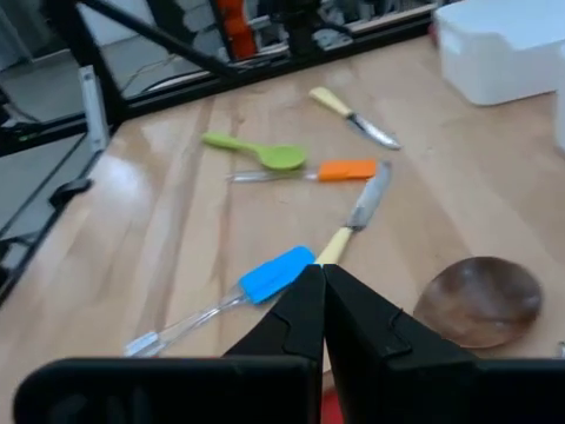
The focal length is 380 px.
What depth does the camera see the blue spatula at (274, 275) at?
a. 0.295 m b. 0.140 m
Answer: a
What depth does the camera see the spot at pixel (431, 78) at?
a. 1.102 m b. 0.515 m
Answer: b
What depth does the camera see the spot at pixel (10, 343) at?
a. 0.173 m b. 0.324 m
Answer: b
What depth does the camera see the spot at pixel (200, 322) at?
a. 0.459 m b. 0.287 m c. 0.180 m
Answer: b
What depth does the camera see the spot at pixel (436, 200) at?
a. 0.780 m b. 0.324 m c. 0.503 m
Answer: b
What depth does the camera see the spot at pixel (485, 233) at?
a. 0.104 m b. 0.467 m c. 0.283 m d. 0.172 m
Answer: c
